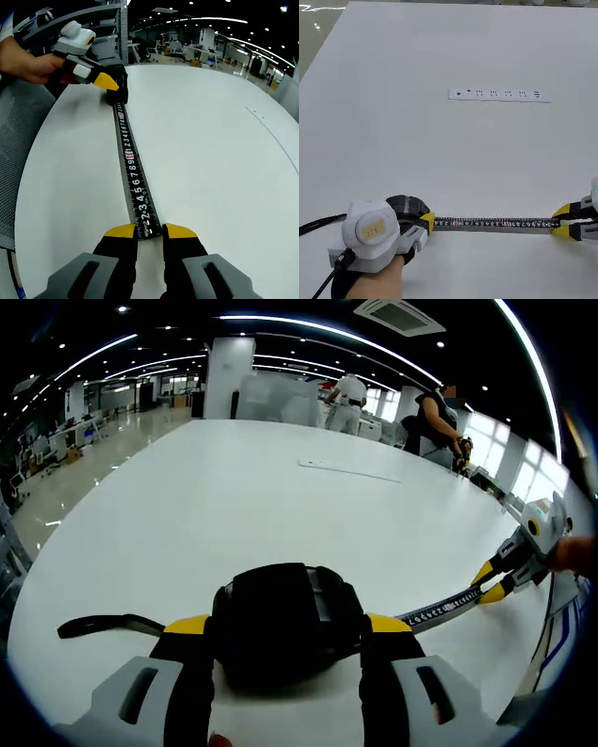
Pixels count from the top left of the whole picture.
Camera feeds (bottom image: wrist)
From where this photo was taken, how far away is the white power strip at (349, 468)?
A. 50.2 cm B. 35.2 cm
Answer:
A. 50.2 cm
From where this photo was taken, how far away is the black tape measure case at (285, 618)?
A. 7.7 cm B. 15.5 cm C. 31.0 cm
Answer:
A. 7.7 cm
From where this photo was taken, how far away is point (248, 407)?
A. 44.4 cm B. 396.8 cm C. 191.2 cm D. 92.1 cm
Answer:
D. 92.1 cm
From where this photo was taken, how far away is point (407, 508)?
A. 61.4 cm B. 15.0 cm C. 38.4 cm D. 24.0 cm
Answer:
C. 38.4 cm
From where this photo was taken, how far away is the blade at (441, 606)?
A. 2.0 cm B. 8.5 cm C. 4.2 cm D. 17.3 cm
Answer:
D. 17.3 cm
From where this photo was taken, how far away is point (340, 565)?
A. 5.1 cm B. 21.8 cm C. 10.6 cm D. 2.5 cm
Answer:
B. 21.8 cm
